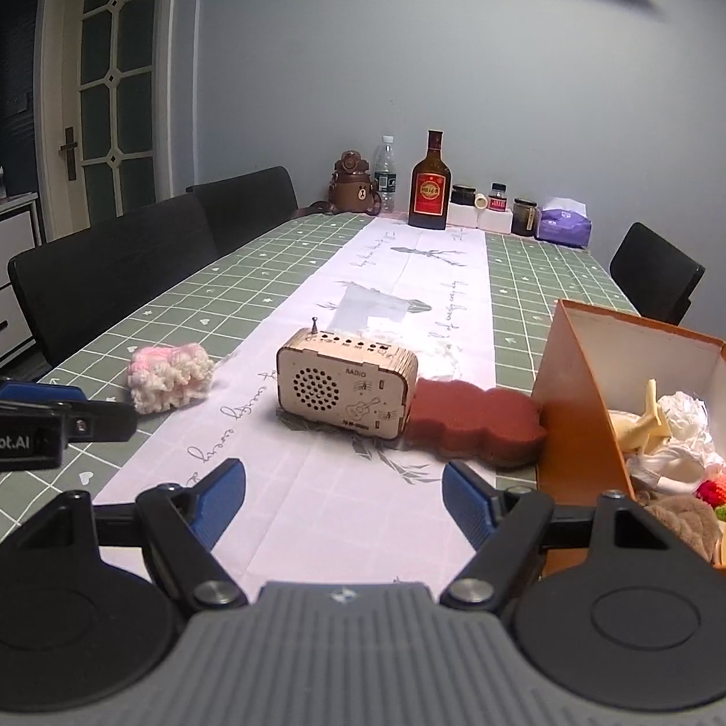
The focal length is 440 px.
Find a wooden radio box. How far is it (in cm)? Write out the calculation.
Position in the image: (340, 379)
Edge pixels: (276, 363), (411, 398)
Span in pixels = √((411 − 276)² + (398 − 363)²) = 139 px
Actual span ≈ 11.8 cm
Distance from the camera = focal length × actual span / span in pixels = 440 × 11.8 / 139 = 37.4 cm
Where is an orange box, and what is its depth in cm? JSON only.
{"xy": [600, 356], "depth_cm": 38.4}
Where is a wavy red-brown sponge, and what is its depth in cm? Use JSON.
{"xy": [459, 419], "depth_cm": 34.8}
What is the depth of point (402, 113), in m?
1.063
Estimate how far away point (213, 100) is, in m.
1.172
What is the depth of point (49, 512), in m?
0.070
